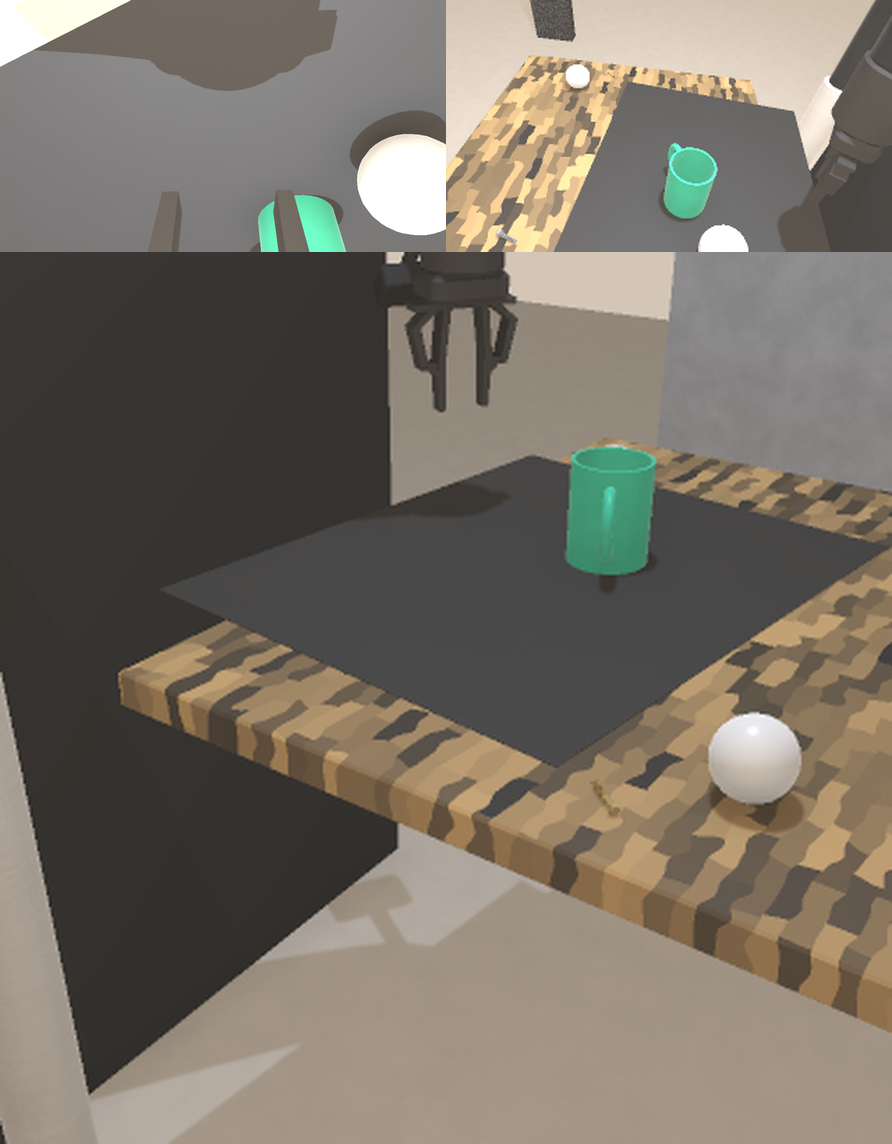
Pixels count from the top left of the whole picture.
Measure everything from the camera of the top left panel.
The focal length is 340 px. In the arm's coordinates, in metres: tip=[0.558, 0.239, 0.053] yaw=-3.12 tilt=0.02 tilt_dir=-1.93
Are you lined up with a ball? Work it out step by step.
Ball: pixel (405, 184)
Going straight down, the gripper lands at: (224, 67)
Error right in the picture ≈ 0.106 m
Error up in the picture ≈ -0.051 m
Picture right, in the arm's axes = (cos(yaw), sin(yaw)) = (cos(-3.12), sin(-3.12)) = (-1.000, -0.022)
Picture up, in the arm's axes = (-sin(yaw), cos(yaw)) = (0.022, -1.000)
Move = error right * picture right + error up * picture up = 0.106 * (-1.000, -0.022) + (-0.051) * (0.022, -1.000) = (-0.107, 0.049) m
New position = tip + move = (0.558, 0.239) + (-0.107, 0.049) = (0.451, 0.288) m
Distance to move = sqrt((-0.107)^2 + 0.049^2) = 0.118 m
Lined up (within 0.02 m)? 0.118 >= 0.02, so no
